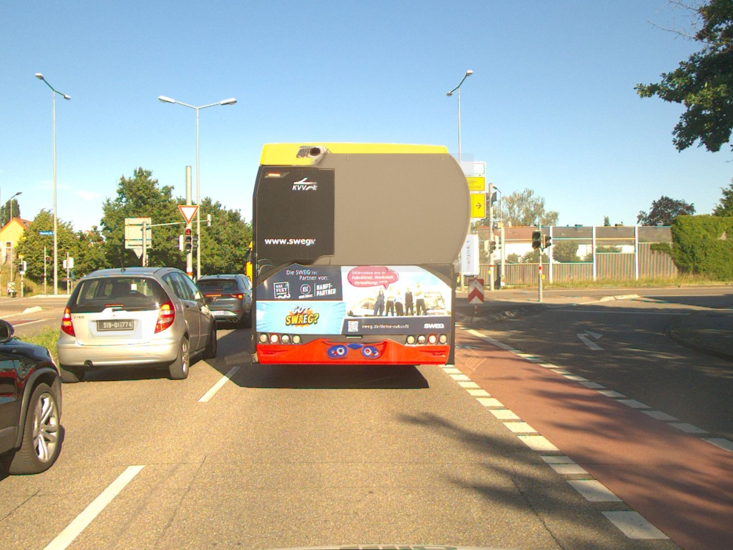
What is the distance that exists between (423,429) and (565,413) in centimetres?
183

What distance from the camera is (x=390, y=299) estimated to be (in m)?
9.03

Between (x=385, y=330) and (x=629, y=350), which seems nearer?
(x=385, y=330)

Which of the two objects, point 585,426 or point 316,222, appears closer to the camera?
point 585,426

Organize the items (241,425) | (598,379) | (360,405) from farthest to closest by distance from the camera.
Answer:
(598,379), (360,405), (241,425)

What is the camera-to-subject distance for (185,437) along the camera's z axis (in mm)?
6962

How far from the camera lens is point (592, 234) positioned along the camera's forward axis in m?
65.9

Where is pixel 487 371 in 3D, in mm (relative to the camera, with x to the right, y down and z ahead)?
(1884, 1425, 11524)

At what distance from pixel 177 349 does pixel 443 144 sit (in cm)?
457

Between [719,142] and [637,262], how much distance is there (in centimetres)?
5517

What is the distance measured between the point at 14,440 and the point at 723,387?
8.96 m

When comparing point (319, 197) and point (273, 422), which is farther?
point (319, 197)

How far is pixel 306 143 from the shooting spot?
9.12 metres

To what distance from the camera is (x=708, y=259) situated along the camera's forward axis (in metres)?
65.2

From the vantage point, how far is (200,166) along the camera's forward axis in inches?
1288

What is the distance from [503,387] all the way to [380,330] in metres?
2.00

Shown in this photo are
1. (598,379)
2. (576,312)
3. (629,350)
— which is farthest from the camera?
(576,312)

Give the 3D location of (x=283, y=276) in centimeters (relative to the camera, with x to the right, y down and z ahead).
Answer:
(-101, 2, 904)

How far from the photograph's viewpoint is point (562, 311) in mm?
26729

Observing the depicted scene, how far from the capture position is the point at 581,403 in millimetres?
8726

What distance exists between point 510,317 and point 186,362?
1519cm

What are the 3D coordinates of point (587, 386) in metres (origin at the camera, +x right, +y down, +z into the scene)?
(3.02, 1.45, 10.15)

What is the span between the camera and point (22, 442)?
5.40 m
